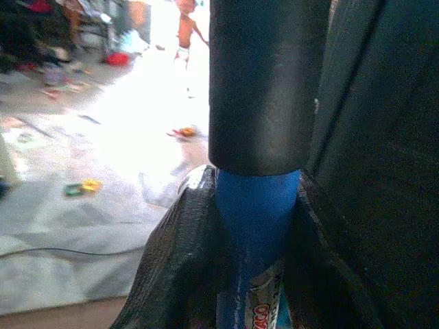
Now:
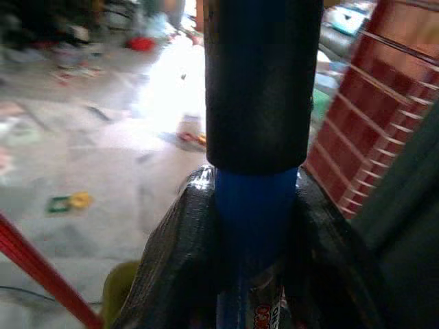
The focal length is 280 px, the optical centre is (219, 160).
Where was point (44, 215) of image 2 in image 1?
[63, 198]
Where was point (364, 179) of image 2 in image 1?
hidden
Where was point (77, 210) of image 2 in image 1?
[89, 193]
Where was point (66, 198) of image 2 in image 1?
[78, 185]
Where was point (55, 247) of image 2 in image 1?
[78, 219]
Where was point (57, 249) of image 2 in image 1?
[80, 220]
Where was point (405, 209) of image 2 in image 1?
[325, 131]
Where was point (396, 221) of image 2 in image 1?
[322, 140]
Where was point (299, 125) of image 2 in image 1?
on the gripper
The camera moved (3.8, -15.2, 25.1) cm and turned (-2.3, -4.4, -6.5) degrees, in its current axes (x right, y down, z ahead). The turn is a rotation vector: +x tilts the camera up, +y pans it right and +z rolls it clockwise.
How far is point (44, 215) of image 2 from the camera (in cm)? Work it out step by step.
In image 1: (63, 198)
Lens distortion: small
With the camera's turn undone = (63, 198) rotated by (2.3, 4.4, 6.5) degrees = (88, 169)
Shift in y = 169 - 215 = -46 px
Pixels from centre = 169 - 160 = 9 px
Depth = (focal length × move down - pixels from centre × move ahead) / shift = (280 × (-15.2) - 9 × 25.1) / (-46) = (-4256 - 225.9) / (-46) = -4481.9 / (-46) = 97.4 cm
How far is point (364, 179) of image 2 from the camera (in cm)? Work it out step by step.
In image 1: hidden, so can't triangulate
Estimated depth ≈ 42.0 cm
